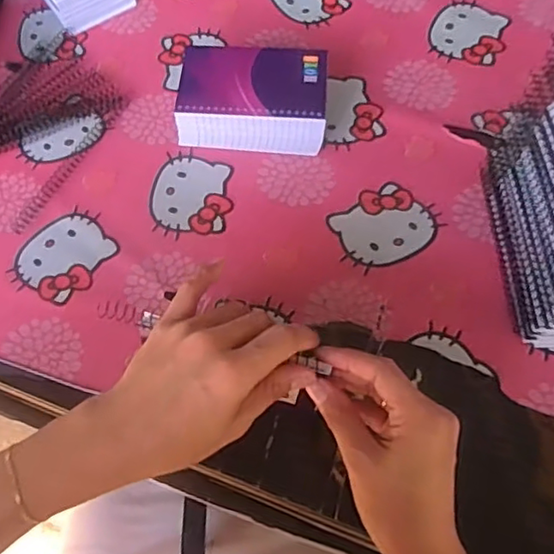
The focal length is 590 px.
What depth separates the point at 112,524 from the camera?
59.1 cm

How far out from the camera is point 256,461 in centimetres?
44.5

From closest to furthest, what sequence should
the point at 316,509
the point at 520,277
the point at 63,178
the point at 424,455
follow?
the point at 424,455
the point at 316,509
the point at 520,277
the point at 63,178

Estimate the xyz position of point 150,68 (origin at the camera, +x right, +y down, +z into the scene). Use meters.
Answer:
(-0.134, -0.219, 0.602)

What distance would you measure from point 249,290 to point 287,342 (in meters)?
0.15

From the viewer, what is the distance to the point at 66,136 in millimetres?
559

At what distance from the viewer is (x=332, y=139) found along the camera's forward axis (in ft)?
1.86

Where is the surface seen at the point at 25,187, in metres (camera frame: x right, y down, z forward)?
(-0.238, -0.084, 0.532)

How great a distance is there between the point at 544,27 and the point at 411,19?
133mm

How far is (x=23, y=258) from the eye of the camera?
505mm

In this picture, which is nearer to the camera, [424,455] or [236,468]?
[424,455]

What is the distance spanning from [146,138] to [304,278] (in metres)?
0.21

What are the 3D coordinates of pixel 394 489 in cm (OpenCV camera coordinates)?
(6.6, 12.4, 36.2)

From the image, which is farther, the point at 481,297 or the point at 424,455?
the point at 481,297

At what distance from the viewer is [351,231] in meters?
0.53

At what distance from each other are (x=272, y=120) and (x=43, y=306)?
254 millimetres

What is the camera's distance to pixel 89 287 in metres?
0.50

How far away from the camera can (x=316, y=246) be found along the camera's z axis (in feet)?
1.71

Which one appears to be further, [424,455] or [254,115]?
[254,115]

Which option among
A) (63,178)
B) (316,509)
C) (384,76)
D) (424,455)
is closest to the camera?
(424,455)

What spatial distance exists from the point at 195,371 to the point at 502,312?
0.28 m

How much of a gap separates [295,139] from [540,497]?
33.7 cm

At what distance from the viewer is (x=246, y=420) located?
1.190 ft
